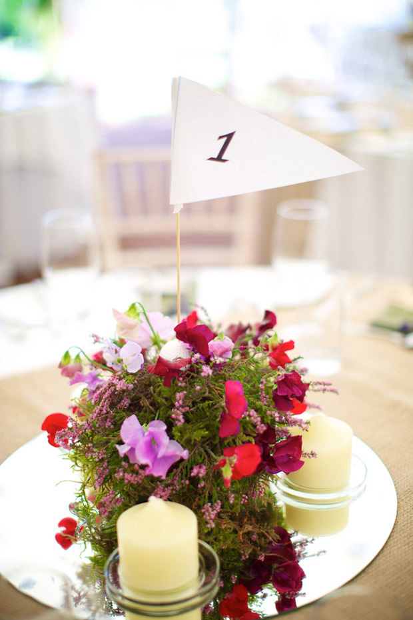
1. Please compare the ivory pillar candle seen at <158, 547> and the flag pole and say which is nearer to the camera.
the ivory pillar candle
2. Could you tell me whether the floral centerpiece would fit into a gap 10cm wide? (Y/N)
N
3. How far is the wine glass seen at <68, 262> from me, looking through this camera (centimeters)?
108.6cm
4. How wide does the hand have to open to take the glass votive holder seen at <170, 598> (centimeters)?
6.9cm
5. Give me a length estimate for the white pennant flag. Answer in centimeters.
14.0cm
6. Confirm or deny: the ivory pillar candle seen at <158, 547> is wider than 9.8cm. (Y/N)
N
